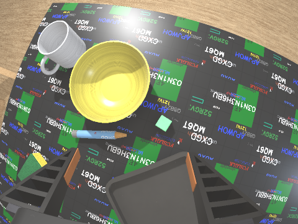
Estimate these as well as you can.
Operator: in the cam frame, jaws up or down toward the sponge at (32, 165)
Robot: down
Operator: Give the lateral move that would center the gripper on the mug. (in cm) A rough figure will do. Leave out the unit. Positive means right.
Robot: -17
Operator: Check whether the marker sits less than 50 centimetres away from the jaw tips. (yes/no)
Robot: yes
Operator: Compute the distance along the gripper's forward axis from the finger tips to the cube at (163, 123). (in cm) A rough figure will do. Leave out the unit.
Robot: 19
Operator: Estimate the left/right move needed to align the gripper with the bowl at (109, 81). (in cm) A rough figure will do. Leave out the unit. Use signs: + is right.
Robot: -8
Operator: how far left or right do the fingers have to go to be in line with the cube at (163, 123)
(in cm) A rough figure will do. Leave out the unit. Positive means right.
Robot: +4
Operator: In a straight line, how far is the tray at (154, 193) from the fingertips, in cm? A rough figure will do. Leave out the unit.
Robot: 26
